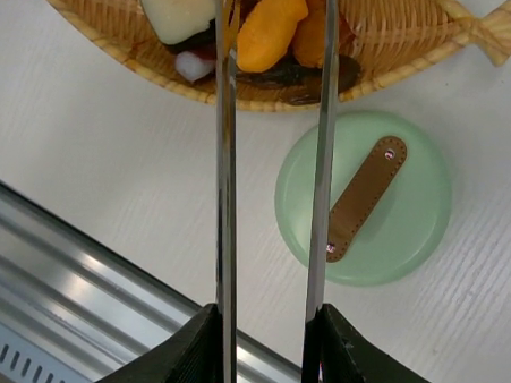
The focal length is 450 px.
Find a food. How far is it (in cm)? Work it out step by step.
Location: (267, 31)
Opposite edges: (251, 12), (295, 31)
Span in the image = √((295 − 251)² + (31 − 12)²) = 48 px
True span ≈ 2.6 cm
Distance from the camera = focal length × true span / span in the image = 450 × 2.6 / 48 = 24.4 cm
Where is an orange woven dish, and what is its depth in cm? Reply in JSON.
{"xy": [408, 25], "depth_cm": 24.3}
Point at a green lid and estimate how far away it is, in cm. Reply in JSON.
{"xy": [403, 229], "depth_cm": 26.3}
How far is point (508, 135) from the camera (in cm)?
26.6
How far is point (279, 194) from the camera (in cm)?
27.7
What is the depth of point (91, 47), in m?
0.307
